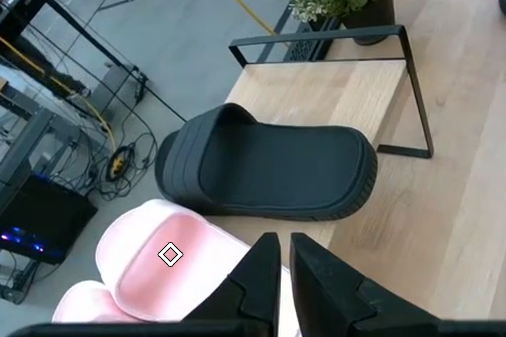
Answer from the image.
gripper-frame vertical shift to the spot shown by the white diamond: down: 0.099 m
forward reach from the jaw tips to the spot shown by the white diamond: 0.155 m
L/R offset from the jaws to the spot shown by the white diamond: left: 0.075 m
